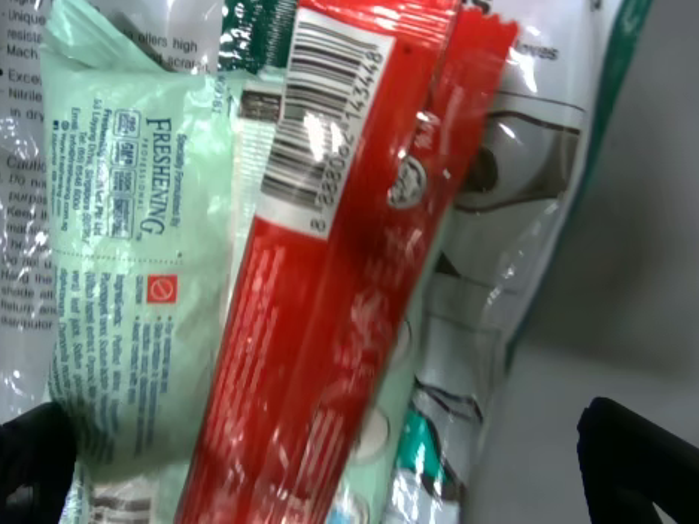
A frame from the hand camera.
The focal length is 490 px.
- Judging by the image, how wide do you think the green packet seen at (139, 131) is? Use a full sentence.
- The width across the green packet seen at (139, 131) works out to 3.3 cm.
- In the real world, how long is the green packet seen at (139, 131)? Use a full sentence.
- From one end to the other, the green packet seen at (139, 131) is roughly 8.2 cm.
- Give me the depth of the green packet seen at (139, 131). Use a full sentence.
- Relative to the camera, the green packet seen at (139, 131) sits at a depth of 8.2 cm.
